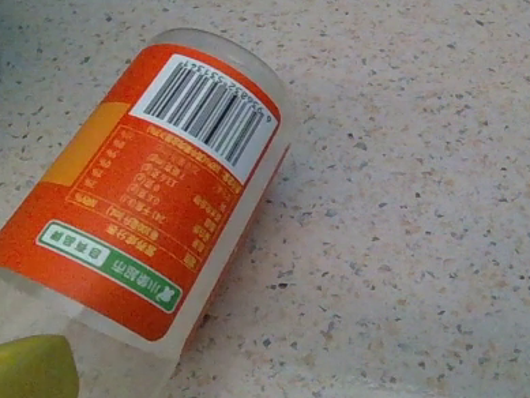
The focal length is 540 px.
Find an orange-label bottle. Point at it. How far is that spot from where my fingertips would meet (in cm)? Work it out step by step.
Where the fingertips would meet: pixel (336, 361), depth ≈ 9.3 cm
Orange-label bottle: pixel (119, 226), depth ≈ 12.8 cm
Forward = object depth - fingertip depth = 12.8 - 9.3 = 3.5 cm
Right of the fingertips ≈ -5.2 cm
Down from the fingertips ≈ -1.9 cm
Total distance = √(forward² + right² + down²) = √(3.5² + (-5.2)² + (-1.9)²) = 6.5 cm
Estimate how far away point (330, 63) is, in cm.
25.2
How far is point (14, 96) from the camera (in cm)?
23.4
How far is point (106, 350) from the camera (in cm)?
12.2
